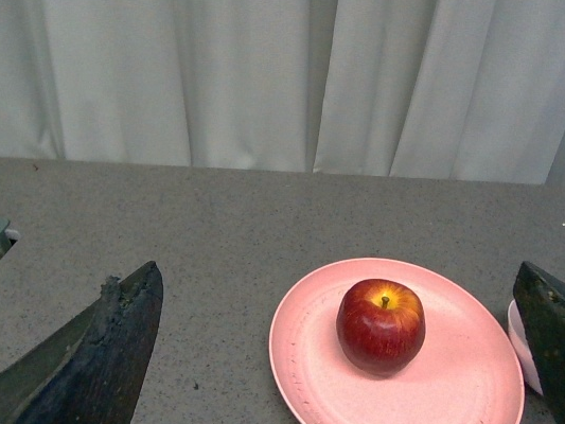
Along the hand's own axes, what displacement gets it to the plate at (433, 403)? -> 0.111 m to the right; 0.274 m down; 0.150 m forward
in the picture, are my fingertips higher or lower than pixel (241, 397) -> higher
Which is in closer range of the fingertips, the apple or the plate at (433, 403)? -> apple
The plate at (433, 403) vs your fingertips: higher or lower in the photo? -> lower
